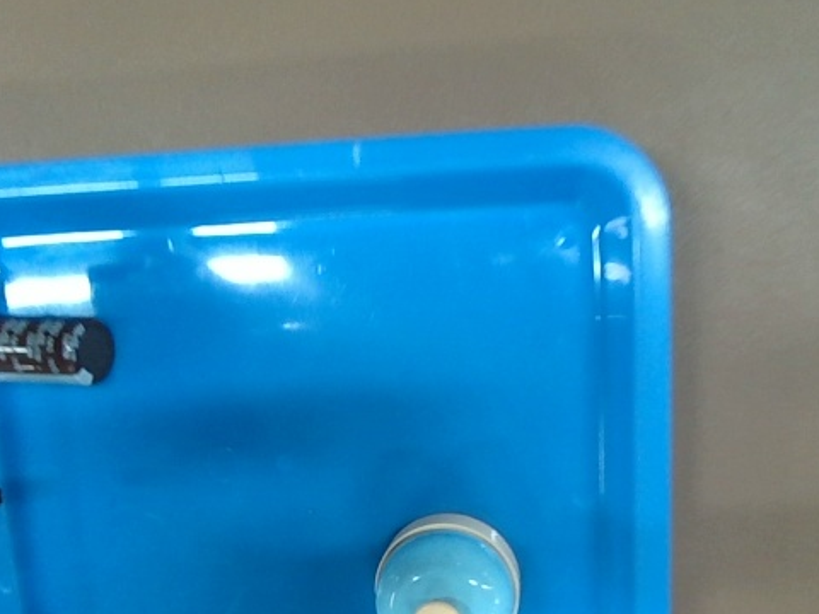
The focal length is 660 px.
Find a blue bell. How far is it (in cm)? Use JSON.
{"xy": [447, 589], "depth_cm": 26.7}
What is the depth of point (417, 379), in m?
0.29
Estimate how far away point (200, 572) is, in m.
0.31
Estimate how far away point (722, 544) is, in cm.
29.2
